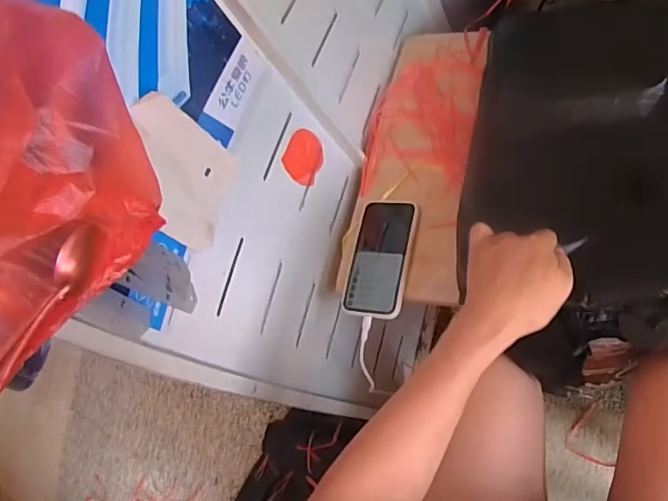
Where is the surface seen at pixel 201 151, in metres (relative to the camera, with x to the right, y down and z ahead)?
(-0.129, -0.088, 0.496)

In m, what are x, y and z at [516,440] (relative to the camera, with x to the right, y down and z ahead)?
(0.170, 0.193, 0.493)

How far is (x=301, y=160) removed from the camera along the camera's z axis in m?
0.650

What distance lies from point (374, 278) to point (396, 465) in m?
0.300

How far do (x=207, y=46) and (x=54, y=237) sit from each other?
24.7 cm

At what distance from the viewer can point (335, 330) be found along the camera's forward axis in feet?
2.519

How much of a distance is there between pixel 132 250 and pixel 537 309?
317 mm

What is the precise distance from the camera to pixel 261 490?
3.505 feet

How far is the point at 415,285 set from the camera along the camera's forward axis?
2.062 feet

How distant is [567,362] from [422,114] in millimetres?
401

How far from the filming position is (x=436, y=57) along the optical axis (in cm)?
76.6

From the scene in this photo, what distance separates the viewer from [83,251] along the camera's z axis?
358 mm

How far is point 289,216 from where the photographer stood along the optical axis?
64.9 centimetres

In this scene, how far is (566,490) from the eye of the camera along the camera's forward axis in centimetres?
84.3

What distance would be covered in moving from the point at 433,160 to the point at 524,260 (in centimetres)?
29.4

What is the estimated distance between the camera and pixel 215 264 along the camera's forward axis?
0.543 metres

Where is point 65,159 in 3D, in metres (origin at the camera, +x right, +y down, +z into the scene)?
(-0.162, -0.046, 0.286)
